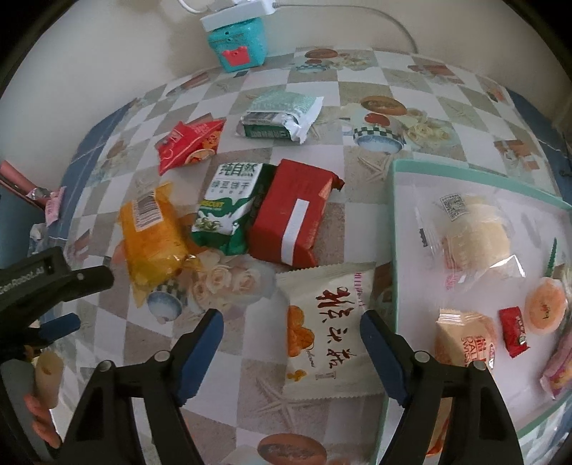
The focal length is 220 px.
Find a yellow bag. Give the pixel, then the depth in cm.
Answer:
(154, 233), 14.3 cm

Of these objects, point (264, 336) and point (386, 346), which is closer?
point (386, 346)

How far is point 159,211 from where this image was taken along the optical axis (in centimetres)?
15.3

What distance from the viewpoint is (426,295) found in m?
0.118

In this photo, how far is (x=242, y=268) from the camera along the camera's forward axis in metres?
0.163

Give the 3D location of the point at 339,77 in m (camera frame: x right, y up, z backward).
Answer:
(0.066, 0.230, -0.217)

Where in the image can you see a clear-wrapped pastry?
(475, 229)

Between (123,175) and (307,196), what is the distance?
0.920 feet

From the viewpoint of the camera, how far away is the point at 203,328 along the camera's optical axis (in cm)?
8.9

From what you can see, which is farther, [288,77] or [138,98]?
[138,98]

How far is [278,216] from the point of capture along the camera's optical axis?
0.140 m

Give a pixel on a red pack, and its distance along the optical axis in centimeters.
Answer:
(291, 214), 14.0 centimeters

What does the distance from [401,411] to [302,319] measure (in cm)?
10.2

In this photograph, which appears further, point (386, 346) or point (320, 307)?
point (320, 307)

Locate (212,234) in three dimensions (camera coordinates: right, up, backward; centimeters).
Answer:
(-5.6, 1.3, -15.2)

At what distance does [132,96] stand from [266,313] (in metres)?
0.595

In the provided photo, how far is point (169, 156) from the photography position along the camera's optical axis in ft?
0.527

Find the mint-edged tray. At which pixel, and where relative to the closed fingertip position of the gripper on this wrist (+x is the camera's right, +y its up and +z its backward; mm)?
[395,229], offset (61, 50, 10)

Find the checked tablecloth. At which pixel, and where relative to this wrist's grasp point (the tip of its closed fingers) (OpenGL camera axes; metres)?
[222,372], offset (-0.052, -0.054, -0.013)

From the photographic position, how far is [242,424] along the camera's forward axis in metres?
0.127

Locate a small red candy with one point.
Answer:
[513, 331]

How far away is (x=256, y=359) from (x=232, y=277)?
2.50 inches

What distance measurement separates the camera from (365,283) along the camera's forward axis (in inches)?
4.99
